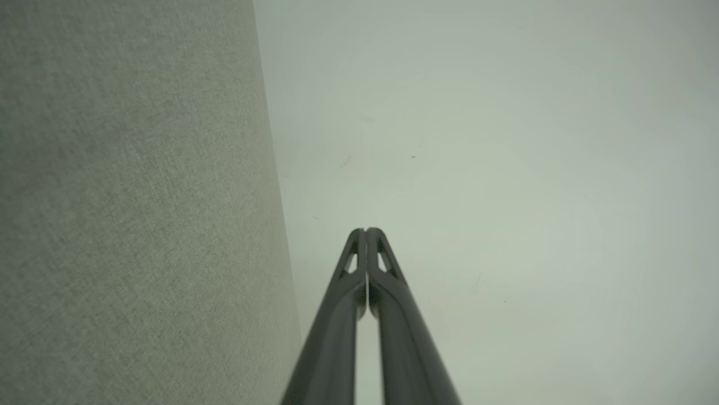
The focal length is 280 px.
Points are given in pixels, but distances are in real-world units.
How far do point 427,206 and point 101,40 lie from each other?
0.64 m

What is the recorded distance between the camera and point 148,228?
15.1cm

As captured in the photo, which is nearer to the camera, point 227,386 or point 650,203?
point 227,386

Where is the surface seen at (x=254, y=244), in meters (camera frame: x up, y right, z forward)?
(-0.053, -0.104, 0.282)

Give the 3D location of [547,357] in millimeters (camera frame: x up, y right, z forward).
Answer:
(-527, 614, 856)

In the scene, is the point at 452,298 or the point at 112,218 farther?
the point at 452,298

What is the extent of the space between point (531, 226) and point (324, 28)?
25.84 inches

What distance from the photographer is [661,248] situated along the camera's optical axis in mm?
656

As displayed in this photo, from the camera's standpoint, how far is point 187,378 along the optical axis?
0.18 m

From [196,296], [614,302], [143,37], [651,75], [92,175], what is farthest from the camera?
[614,302]

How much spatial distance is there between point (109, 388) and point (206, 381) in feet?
0.28

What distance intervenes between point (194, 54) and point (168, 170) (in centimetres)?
8.8

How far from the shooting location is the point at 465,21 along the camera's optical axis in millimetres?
512

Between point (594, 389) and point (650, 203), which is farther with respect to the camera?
point (594, 389)

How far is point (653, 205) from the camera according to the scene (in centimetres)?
63.4

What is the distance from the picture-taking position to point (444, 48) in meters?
0.53

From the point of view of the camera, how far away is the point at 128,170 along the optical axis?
0.14m

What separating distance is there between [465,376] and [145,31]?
3.837ft

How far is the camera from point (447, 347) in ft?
2.89

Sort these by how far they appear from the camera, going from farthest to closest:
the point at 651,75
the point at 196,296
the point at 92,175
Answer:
1. the point at 651,75
2. the point at 196,296
3. the point at 92,175

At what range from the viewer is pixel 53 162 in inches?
4.11

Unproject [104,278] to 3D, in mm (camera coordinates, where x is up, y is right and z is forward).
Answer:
(-40, -118, 126)

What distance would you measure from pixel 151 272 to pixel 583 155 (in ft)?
2.56
